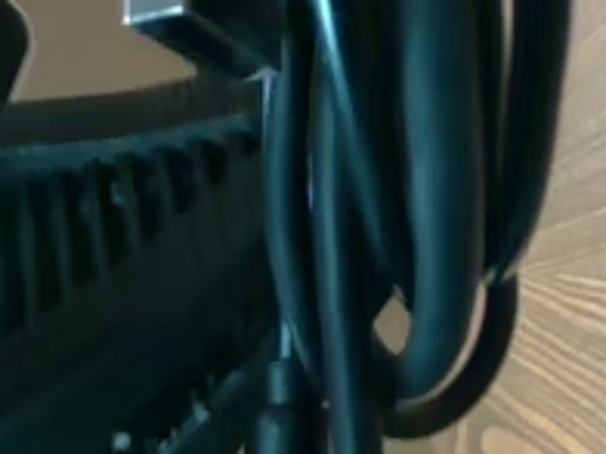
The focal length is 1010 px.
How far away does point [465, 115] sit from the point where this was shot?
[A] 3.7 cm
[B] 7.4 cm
B

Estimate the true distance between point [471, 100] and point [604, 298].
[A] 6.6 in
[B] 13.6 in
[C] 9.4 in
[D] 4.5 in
B

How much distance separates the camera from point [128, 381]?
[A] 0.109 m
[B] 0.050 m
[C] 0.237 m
A

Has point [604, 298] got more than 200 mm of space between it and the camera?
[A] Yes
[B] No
A

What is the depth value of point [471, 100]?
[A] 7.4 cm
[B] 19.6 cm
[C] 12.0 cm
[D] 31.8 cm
A

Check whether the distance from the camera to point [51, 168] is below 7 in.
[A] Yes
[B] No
A

